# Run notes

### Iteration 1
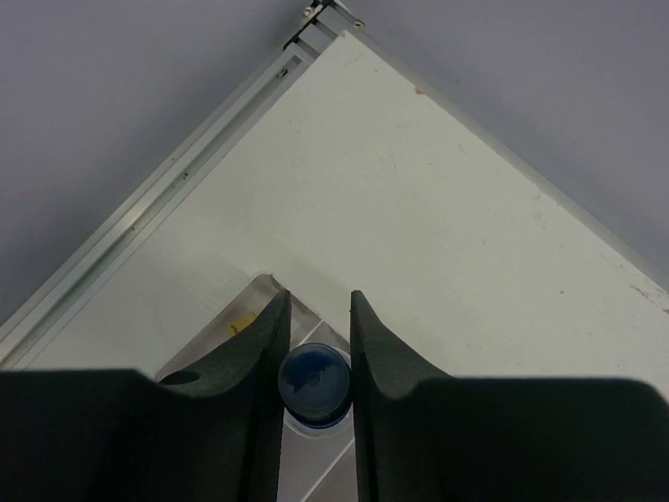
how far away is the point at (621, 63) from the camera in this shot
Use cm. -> 28.8
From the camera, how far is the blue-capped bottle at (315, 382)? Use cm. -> 10.7
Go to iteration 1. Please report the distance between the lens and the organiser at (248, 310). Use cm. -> 28.9

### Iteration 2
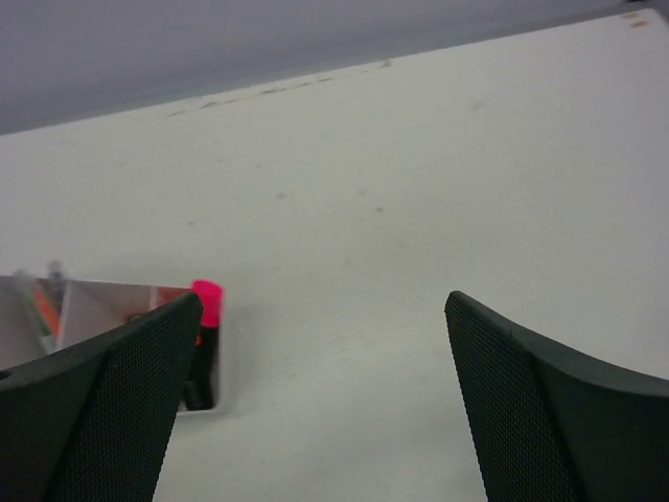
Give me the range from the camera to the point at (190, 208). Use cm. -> 43.1
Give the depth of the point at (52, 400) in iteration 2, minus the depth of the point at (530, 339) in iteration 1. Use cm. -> -28.4

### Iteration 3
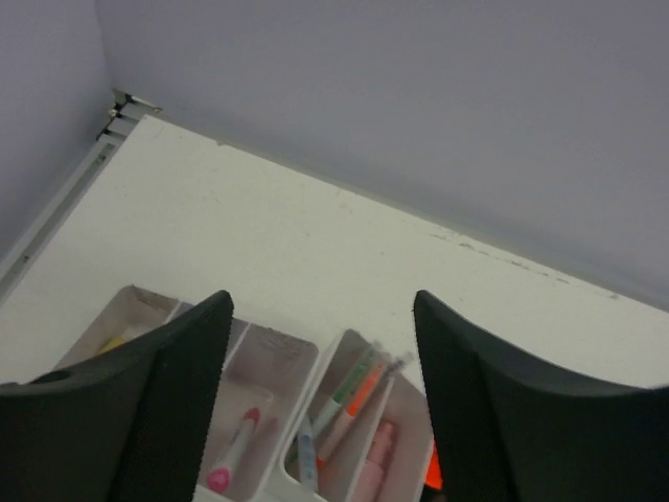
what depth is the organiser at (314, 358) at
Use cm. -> 24.7
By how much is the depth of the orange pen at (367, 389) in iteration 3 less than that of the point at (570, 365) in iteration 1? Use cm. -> 8.8
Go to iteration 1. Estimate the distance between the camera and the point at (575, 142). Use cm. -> 36.3
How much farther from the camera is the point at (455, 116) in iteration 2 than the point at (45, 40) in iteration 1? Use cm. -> 31.0
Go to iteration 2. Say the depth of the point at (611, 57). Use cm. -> 56.5
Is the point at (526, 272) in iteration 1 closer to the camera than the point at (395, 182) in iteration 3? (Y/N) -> Y
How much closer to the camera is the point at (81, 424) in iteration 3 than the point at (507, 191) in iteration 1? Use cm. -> 31.7
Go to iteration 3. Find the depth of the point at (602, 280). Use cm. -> 57.4
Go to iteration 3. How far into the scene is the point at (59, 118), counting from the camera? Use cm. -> 40.6
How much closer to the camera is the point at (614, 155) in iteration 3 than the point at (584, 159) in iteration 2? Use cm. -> 6.7
